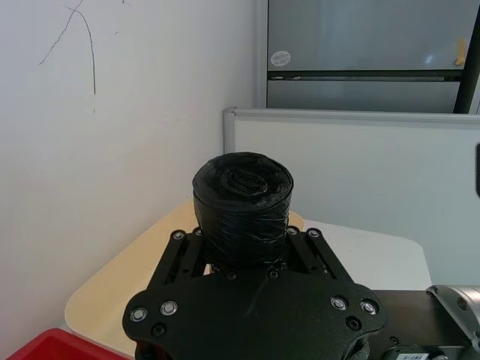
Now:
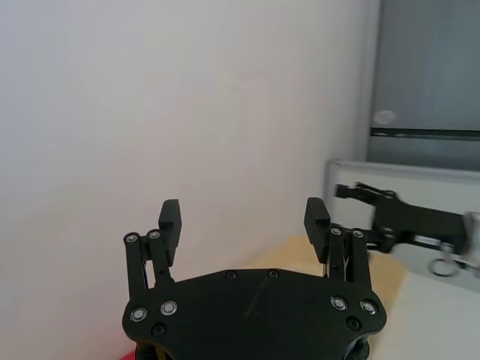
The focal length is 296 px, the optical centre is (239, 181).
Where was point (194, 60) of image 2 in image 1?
out of view
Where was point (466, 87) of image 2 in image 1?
[353, 26]
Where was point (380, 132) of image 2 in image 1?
[277, 75]
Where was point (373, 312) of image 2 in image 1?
on the gripper
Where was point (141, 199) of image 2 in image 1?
out of view
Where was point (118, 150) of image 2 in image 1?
out of view
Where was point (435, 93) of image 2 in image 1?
[326, 32]
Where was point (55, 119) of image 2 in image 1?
out of view
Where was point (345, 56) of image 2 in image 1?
out of view
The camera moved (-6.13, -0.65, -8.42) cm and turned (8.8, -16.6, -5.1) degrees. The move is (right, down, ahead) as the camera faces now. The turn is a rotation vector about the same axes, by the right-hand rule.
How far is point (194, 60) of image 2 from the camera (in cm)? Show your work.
Same point in image 1: out of view, so can't triangulate
Estimated depth ~ 46.8 cm
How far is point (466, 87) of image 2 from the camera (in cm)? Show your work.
Same point in image 1: (353, 26)
Lens distortion: small
With the camera's turn undone = (353, 26) rotated by (-8.8, 16.6, 5.1) degrees = (468, 74)
Shift in y = 74 - 87 = -13 px
Pixels from centre = 74 - 181 = -107 px
Depth = (focal length * move down - pixels from centre * move ahead) / shift = (296 * (-0.65) - (-107) * (-8.42)) / (-13) = (-192.4 - 900.94) / (-13) = -1093.34 / (-13) = 84.1 cm
